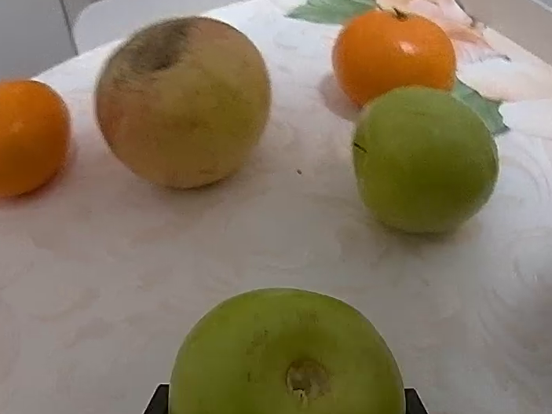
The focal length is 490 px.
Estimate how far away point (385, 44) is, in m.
0.194
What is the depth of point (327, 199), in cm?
19.3
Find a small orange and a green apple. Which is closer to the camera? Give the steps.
Small orange: pixel (385, 51), depth ~ 19.4 cm
Green apple: pixel (284, 384), depth ~ 8.7 cm
Compare the depths: 8.7 < 19.4
Closer to the camera: green apple
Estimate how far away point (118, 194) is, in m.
0.199
